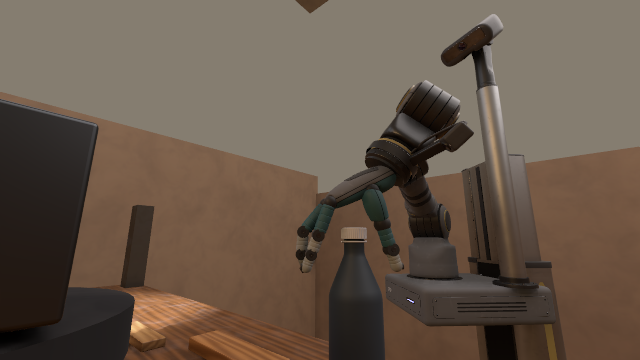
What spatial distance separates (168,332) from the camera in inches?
19.95

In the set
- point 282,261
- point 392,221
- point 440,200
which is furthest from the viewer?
point 282,261

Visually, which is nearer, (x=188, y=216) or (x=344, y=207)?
(x=188, y=216)

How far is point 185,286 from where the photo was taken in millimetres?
1854

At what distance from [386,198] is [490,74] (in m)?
1.755

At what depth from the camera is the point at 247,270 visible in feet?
7.313

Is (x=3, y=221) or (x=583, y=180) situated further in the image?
(x=583, y=180)

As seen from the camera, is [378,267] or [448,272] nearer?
[448,272]

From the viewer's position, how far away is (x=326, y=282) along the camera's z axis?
2.710 m

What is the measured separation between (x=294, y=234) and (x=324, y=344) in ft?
7.404

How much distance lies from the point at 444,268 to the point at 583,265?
1446mm

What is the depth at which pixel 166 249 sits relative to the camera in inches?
70.77

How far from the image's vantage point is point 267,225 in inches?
96.27

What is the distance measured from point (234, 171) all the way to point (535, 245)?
2019 millimetres

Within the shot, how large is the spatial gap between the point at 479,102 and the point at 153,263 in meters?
1.930

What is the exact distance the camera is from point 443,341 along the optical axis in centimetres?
195.2

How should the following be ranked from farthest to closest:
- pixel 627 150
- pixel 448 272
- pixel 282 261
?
pixel 282 261 → pixel 627 150 → pixel 448 272

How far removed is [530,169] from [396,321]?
4.859 ft

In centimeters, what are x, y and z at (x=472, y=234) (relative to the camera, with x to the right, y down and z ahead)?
(49.8, 17.8, 89.4)

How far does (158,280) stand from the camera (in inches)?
68.40

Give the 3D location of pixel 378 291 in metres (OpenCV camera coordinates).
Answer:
(0.059, 0.112, 0.275)

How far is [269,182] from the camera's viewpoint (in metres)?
2.532

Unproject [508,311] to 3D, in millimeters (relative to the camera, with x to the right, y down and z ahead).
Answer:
(414, 289, 601)
